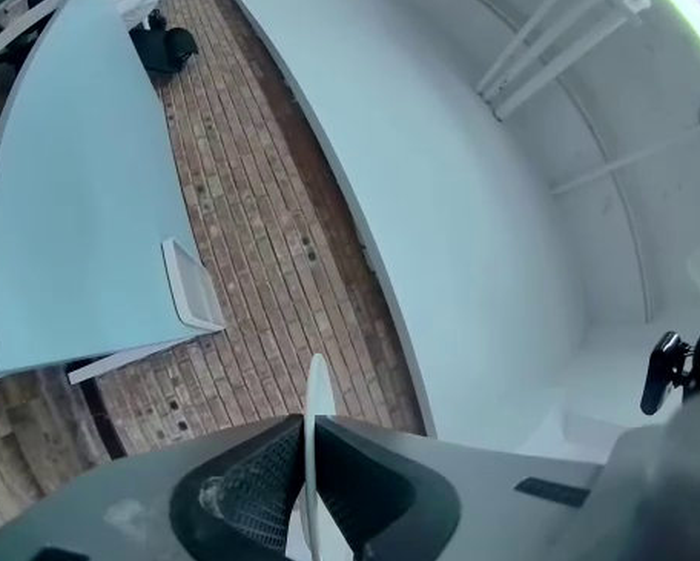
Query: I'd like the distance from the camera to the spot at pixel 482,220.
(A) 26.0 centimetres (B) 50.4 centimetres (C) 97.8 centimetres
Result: (C) 97.8 centimetres
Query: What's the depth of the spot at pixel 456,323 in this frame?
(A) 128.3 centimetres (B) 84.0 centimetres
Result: (B) 84.0 centimetres
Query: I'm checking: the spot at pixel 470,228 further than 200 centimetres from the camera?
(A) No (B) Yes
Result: (A) No
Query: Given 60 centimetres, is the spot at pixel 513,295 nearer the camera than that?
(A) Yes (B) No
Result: (B) No
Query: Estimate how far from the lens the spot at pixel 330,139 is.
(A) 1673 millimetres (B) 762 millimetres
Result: (B) 762 millimetres
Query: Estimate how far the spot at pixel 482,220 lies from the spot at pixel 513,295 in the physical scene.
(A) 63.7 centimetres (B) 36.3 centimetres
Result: (B) 36.3 centimetres
